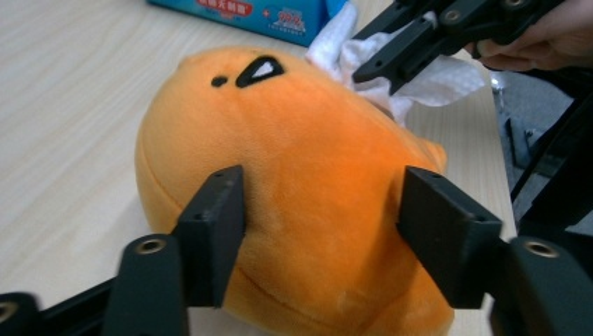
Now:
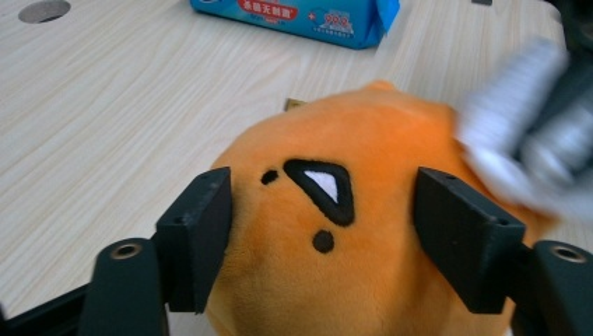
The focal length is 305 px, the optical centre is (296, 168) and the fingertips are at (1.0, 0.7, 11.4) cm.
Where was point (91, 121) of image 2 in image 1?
[30, 103]
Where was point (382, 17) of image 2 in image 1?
[331, 16]
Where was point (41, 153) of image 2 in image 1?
out of view
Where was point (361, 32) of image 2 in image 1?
[312, 31]
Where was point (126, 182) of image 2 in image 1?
[72, 165]
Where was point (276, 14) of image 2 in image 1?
[231, 9]
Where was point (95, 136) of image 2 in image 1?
[35, 118]
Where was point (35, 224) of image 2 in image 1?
out of view
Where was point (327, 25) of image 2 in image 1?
[281, 23]
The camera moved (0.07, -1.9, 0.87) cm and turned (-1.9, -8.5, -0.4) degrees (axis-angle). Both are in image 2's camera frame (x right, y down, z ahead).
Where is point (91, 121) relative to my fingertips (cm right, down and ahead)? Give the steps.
Same point in image 1: (30, 103)
Lens distortion: small
Corrected for the turn = (30, 103) rotated by (1.9, 8.5, 0.4) degrees = (100, 98)
Parallax in y = 98 - 121 = -23 px
Pixels from centre = 98 - 168 = -70 px
Depth = (focal length * move down - pixels from centre * move ahead) / parallax = (305 * (-1.9) - (-70) * 0.87) / (-23) = (-579.5 - (-60.9)) / (-23) = -518.6 / (-23) = 22.5 cm
Right of the camera ≈ -15.3 cm
Down from the camera ≈ -3.5 cm
Offset = (right, down, depth) - fingertips = (-15.3, -3.5, 22.5) - (1.0, 0.7, 11.4) = (-16.3, -4.2, 11.1) cm
Between the fingers? no
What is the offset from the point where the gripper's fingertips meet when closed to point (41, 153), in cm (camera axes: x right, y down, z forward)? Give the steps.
Same point in image 1: out of view, so can't triangulate
Depth by eye ≈ 21.6 cm
Right of the camera ≈ -18.3 cm
Down from the camera ≈ -1.1 cm
Offset = (right, down, depth) - fingertips = (-18.3, -1.1, 21.6) - (1.0, 0.7, 11.4) = (-19.3, -1.8, 10.2) cm
Between the fingers? no
